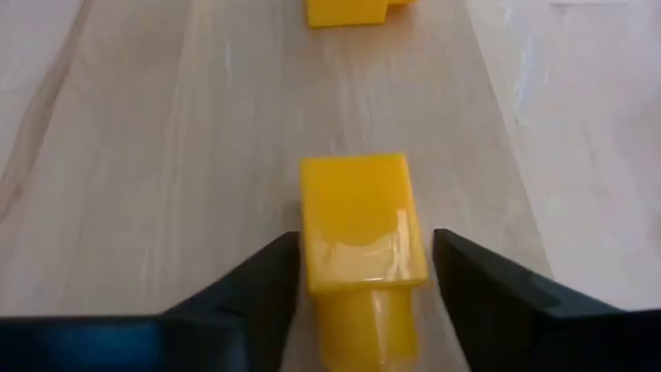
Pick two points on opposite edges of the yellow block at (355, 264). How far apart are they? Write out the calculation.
Real size ≈ 3.0 cm
Endpoints: (307, 267), (424, 260)
Apparent size = √((424 - 307)² + (267 - 260)²) = 117 px
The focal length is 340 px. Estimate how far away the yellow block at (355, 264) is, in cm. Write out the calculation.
Depth = focal length · real size / apparent size = 340 · 3.0 / 117 = 8.7 cm
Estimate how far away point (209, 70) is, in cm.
14.7
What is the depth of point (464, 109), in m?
0.146
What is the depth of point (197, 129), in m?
0.134
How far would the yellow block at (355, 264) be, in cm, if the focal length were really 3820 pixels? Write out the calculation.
Depth = focal length · real size / apparent size = 3820 · 3.0 / 117 = 97.9 cm
